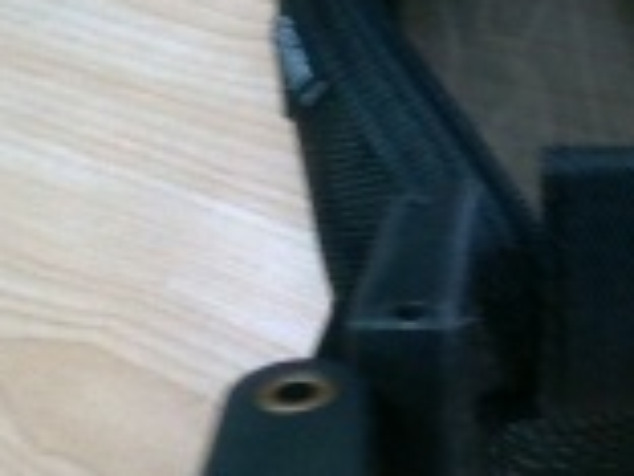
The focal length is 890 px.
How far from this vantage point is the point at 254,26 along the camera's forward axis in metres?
0.27

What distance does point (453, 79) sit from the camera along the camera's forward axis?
22.9 cm

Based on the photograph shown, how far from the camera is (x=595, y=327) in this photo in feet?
0.30

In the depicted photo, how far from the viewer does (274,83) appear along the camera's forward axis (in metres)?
0.24

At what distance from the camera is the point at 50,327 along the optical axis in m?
0.20

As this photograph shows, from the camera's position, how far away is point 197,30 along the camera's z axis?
0.27 m

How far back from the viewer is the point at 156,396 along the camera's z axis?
0.18 meters

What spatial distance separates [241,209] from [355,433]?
151mm

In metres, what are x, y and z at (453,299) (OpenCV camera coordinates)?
(0.012, 0.005, 0.076)

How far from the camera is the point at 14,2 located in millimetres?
297

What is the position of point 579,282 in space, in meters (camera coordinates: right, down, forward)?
(0.028, 0.005, 0.091)

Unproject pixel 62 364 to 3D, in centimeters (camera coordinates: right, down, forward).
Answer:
(-5.0, 2.5, 19.5)

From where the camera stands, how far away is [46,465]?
179mm
